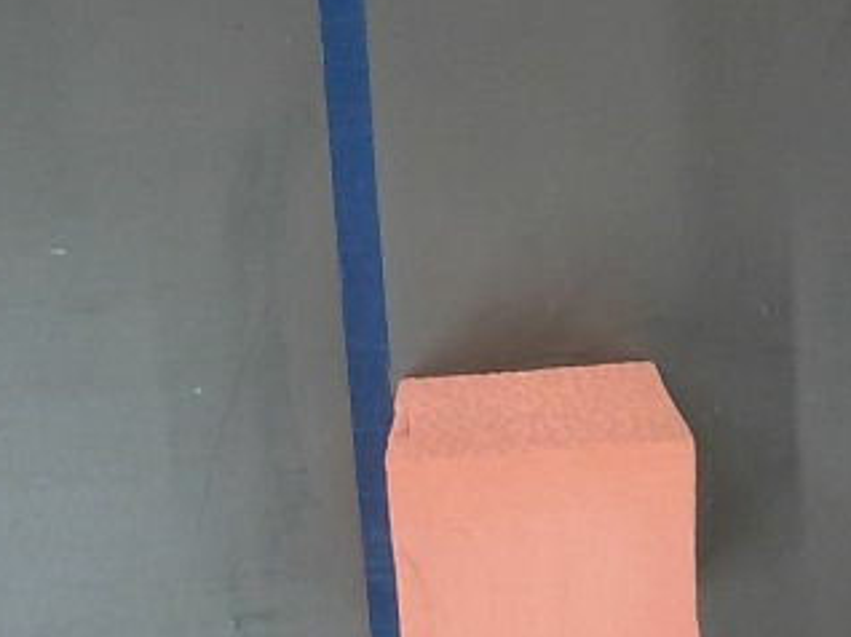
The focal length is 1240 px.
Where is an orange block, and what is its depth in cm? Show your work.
Position in the image: (541, 485)
Edges: (396, 573), (693, 556)
Size in pixels = sqrt((693 - 396)**2 + (573 - 556)**2) = 297 px
Actual size ~ 5.7 cm
Distance from the camera = focal length * actual size / size in pixels = 1240 * 5.7 / 297 = 23.8 cm
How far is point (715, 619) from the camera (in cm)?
30.0
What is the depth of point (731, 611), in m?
0.30
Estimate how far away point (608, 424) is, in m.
0.25
